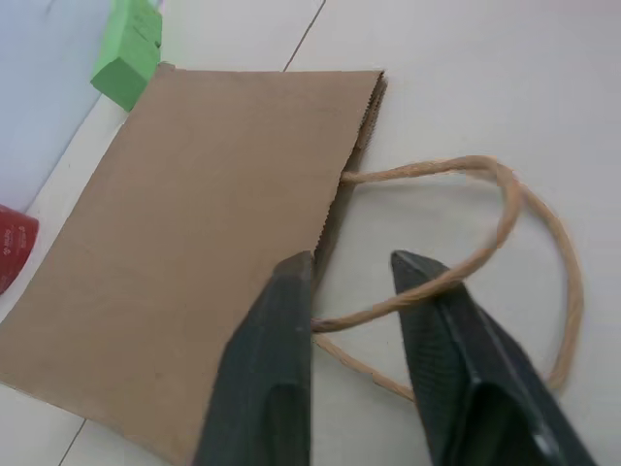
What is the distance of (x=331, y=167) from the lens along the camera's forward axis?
15.5cm

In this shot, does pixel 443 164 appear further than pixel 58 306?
No

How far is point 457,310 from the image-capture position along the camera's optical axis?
0.067 meters

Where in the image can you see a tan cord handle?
[510, 208]

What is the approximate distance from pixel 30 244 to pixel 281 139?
0.342m

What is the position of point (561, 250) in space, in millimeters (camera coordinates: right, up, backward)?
(71, -5, -107)

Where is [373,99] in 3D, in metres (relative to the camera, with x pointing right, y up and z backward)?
(0.029, 0.061, -0.171)

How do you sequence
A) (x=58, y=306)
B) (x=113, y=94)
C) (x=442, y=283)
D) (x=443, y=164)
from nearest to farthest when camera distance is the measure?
(x=442, y=283), (x=443, y=164), (x=58, y=306), (x=113, y=94)

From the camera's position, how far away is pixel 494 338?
6.3cm

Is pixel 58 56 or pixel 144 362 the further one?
pixel 58 56

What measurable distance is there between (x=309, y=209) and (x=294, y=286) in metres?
0.078

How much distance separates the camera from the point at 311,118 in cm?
17.3

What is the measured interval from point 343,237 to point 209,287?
61mm

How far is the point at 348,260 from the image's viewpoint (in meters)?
0.142

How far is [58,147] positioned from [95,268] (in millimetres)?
340

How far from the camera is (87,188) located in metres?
0.235

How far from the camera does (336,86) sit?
0.579 ft

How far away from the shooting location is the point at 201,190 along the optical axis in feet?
0.611
